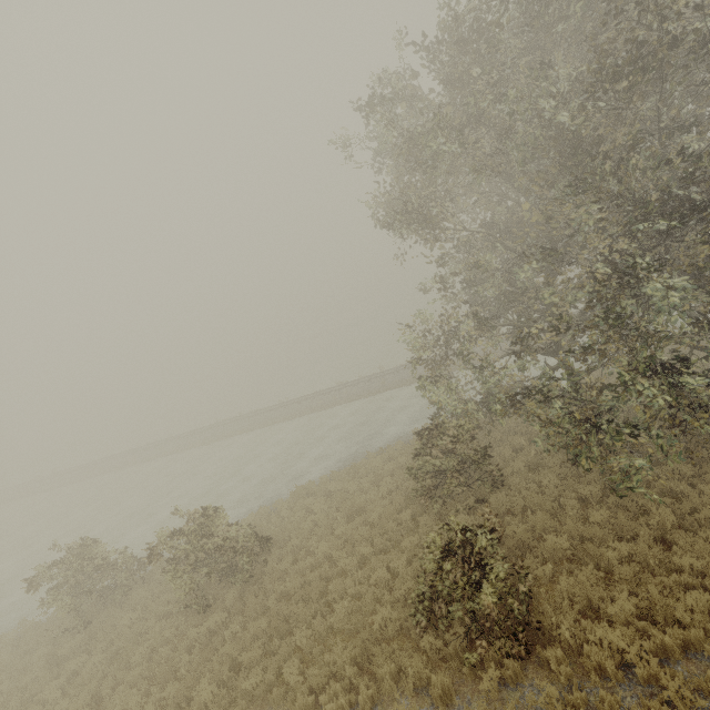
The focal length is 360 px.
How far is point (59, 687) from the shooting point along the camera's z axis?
1051cm

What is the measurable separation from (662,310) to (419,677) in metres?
9.76

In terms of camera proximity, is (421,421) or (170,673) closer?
(170,673)

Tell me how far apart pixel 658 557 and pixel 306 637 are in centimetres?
884

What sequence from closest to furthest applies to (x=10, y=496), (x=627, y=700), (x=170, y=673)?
(x=627, y=700), (x=170, y=673), (x=10, y=496)

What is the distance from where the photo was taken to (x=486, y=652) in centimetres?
768

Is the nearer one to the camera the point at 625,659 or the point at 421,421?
the point at 625,659

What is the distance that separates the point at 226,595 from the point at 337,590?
3.99m

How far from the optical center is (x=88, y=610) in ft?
44.4

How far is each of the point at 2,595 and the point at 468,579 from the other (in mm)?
25363

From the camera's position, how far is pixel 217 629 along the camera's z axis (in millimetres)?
10547

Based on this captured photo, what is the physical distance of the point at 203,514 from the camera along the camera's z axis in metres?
11.6

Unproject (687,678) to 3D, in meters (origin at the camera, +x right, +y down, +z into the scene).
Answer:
(5.66, 5.50, 6.04)

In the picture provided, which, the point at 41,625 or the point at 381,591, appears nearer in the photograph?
the point at 381,591

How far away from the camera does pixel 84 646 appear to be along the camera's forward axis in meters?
12.0

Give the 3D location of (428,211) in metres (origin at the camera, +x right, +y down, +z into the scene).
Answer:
(2.50, -4.86, 12.02)

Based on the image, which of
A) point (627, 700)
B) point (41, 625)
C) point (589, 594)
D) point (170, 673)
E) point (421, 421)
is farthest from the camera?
point (421, 421)

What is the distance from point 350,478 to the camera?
16859mm

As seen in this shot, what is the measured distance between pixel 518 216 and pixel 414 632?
13558mm

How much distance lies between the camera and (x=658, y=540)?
28.8 ft

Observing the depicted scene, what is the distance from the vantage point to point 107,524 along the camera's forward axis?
23.8 metres
